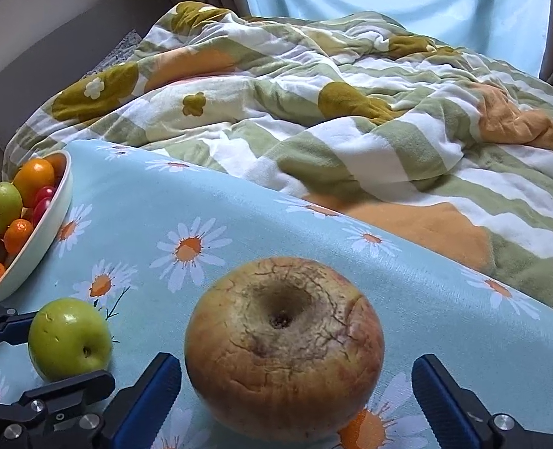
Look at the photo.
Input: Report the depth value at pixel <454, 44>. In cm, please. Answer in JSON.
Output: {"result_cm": 91}
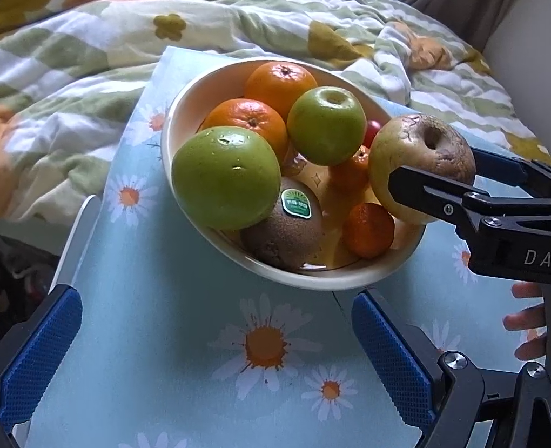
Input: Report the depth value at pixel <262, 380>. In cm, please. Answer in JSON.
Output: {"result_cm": 18}
